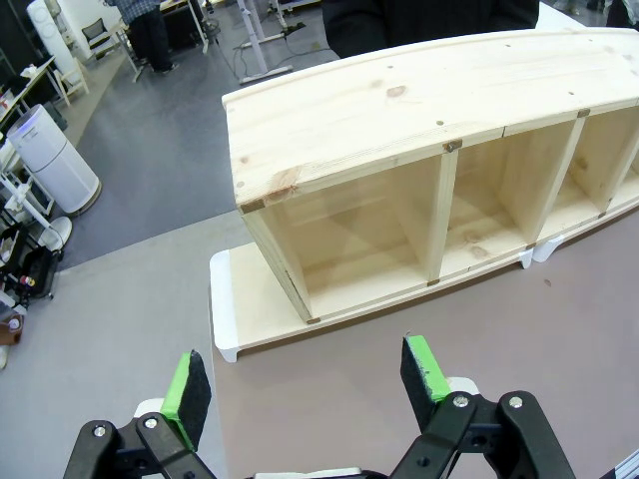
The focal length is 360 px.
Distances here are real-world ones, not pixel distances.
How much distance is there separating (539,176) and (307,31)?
12.497 ft

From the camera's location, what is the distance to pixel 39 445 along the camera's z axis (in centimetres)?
130.7

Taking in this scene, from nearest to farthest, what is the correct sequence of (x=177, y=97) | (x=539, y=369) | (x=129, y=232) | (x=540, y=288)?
(x=539, y=369) < (x=540, y=288) < (x=129, y=232) < (x=177, y=97)

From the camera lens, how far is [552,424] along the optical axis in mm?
418

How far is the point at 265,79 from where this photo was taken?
2.897 meters

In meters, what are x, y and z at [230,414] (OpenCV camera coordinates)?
(-0.144, 0.275, 0.531)

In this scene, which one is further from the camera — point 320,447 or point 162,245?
point 162,245

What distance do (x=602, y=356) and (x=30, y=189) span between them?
322.6 centimetres

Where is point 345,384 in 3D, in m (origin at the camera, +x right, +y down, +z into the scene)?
(0.041, 0.216, 0.529)

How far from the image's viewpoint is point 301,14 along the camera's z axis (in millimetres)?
3895

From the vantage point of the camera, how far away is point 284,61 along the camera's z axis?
3096 mm

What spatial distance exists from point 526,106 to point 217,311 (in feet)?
1.761

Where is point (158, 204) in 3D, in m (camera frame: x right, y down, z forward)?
(-1.029, -0.261, 2.150)

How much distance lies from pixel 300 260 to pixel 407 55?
1.150 feet

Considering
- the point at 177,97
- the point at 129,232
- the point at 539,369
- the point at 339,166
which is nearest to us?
the point at 339,166

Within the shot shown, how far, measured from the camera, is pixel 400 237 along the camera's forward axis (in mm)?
584

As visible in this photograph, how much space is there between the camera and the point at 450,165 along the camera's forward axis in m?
0.338

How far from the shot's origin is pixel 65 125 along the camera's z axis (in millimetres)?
3301

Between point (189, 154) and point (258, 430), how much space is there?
88.49 inches

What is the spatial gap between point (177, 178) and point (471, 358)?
2.203 meters

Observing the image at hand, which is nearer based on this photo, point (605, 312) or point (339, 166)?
point (339, 166)

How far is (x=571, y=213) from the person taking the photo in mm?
537

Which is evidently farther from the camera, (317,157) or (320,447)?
(320,447)
